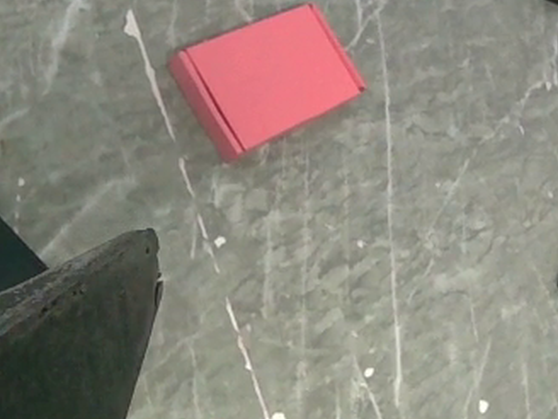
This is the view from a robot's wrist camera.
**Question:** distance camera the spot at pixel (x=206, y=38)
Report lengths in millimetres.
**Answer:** 557 mm

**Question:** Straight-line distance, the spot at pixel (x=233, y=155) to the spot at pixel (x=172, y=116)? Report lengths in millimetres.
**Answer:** 51 mm

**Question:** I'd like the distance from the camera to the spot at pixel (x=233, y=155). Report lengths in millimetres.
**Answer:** 519 mm

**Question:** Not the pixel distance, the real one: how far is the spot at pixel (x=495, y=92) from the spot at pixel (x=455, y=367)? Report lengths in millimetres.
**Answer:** 267 mm

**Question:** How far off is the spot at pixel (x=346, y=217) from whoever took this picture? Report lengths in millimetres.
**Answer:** 564 mm

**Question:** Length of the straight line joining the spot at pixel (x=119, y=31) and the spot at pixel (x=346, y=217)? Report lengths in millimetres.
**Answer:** 210 mm

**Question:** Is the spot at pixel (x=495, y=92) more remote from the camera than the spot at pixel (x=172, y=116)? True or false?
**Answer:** true

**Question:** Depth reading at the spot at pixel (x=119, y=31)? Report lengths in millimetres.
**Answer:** 528 mm

